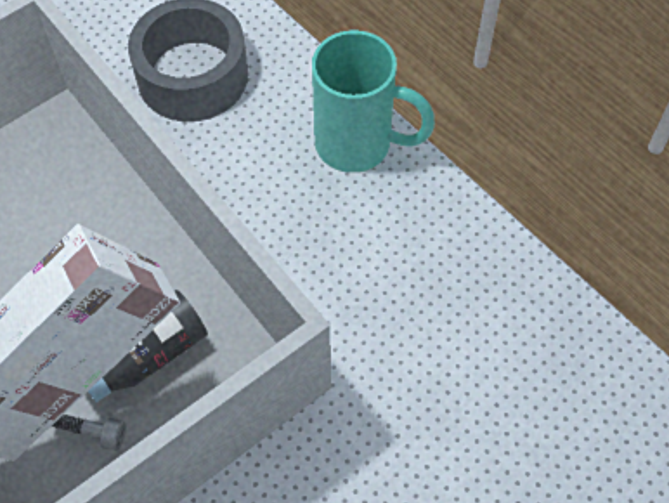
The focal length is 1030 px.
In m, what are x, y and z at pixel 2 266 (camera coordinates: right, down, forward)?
(-0.272, 0.012, 0.832)

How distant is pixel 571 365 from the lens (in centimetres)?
79.5

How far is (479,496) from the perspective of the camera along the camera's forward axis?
0.748m

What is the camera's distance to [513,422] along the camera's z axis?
0.774 meters

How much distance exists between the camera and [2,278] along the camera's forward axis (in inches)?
32.57

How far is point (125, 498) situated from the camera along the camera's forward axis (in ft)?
2.189

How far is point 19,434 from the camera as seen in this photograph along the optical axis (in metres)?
0.689

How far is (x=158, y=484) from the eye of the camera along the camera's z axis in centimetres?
68.9

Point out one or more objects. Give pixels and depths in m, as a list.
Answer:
- box (42, 347): 0.639 m
- bolt (96, 431): 0.750 m
- mug (363, 118): 0.808 m

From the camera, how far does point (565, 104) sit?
2.025 m
